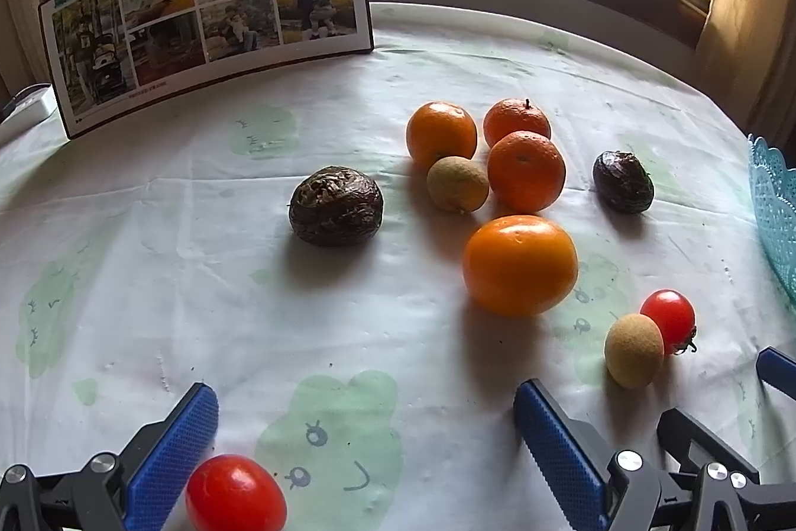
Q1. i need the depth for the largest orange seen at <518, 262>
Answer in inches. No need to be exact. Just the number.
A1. 4

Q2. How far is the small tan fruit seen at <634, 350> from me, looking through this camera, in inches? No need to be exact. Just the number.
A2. 4

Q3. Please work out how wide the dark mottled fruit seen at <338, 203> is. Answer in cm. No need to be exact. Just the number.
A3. 4

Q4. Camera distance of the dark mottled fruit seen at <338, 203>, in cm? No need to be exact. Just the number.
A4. 14

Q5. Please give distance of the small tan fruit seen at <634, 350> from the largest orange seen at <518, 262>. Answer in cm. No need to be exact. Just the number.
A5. 6

